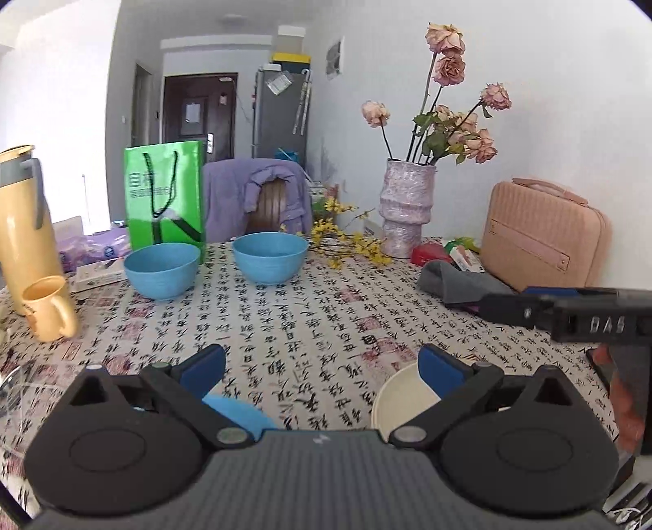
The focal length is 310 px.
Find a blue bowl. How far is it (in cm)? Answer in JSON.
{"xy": [268, 258], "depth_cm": 51.3}
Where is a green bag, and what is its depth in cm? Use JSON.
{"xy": [161, 173], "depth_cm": 54.6}
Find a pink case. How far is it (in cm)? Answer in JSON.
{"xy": [544, 236], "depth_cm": 49.7}
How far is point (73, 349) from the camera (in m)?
0.33
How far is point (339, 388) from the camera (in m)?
0.34
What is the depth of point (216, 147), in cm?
433.3
